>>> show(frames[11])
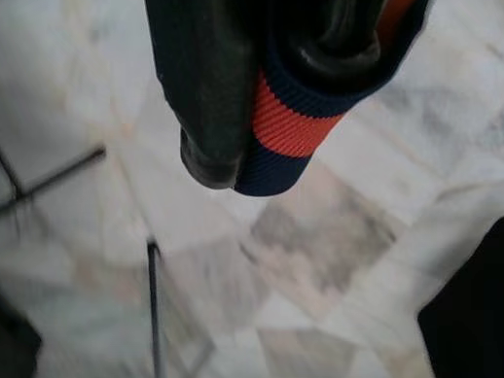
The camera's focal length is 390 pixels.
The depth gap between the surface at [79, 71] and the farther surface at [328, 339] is 12.7in.
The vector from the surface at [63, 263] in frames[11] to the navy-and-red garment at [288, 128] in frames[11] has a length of 40.7in.
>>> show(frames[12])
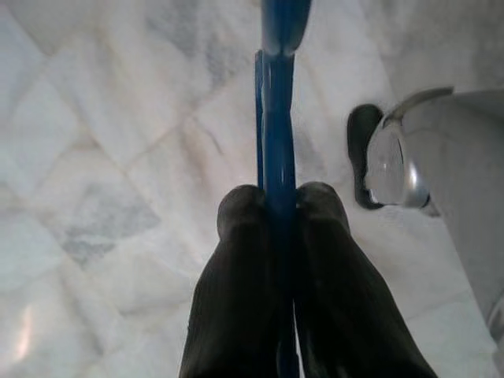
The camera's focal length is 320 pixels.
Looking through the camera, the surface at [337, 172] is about 23.3in away.
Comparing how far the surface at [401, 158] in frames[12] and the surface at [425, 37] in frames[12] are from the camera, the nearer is the surface at [401, 158] in frames[12].
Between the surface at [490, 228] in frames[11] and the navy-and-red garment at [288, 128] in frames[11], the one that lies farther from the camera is the surface at [490, 228] in frames[11].
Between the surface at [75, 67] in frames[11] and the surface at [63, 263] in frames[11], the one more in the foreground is the surface at [75, 67] in frames[11].
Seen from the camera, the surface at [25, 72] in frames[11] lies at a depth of 29.2in.
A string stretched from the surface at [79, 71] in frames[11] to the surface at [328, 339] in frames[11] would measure 35.2in.
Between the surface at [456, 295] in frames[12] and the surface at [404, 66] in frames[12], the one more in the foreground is the surface at [404, 66] in frames[12].
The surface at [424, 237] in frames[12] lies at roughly 23.6in from the camera.
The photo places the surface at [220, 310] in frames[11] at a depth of 40.0in.
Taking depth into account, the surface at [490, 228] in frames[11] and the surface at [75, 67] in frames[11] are 35.5in apart.
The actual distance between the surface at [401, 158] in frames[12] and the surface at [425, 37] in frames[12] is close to 15.0in.
